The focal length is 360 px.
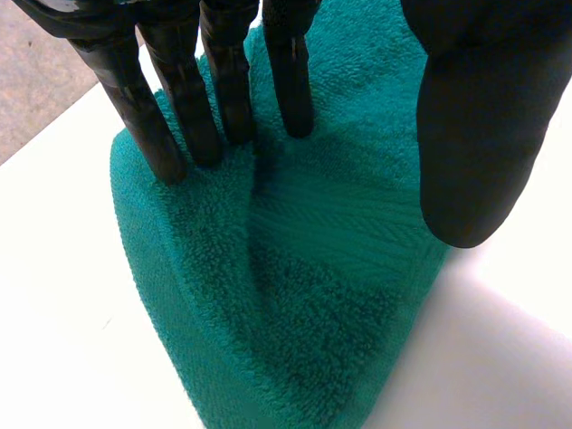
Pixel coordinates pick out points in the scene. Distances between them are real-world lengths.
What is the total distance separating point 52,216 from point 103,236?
10.3cm

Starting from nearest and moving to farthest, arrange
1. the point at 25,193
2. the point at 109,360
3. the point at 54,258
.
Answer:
1. the point at 109,360
2. the point at 54,258
3. the point at 25,193

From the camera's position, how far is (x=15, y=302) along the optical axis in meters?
0.24

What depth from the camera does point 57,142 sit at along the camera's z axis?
0.47m

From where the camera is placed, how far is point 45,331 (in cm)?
19.7

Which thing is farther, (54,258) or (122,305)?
(54,258)

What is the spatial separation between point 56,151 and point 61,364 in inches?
14.00

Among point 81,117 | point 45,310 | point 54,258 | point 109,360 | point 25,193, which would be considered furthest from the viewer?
point 81,117

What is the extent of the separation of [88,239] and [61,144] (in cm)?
27.7

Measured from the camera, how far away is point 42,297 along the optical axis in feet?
0.73

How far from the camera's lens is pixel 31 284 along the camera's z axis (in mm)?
242

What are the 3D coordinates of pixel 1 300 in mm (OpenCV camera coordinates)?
(-201, 61, 250)

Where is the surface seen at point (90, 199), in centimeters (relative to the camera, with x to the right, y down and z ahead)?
(-15.9, -1.2, 28.8)

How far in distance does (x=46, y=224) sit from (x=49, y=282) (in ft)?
0.29

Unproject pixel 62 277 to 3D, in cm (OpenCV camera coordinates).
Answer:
(-14.4, 4.1, 22.7)

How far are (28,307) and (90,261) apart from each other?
5.0cm

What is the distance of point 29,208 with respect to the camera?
348 millimetres

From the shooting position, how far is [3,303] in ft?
0.80

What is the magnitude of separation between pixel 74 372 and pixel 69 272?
0.265 ft

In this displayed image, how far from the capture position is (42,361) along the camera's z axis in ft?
0.60

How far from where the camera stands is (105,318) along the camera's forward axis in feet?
0.59

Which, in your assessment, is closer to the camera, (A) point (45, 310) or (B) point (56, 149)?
(A) point (45, 310)
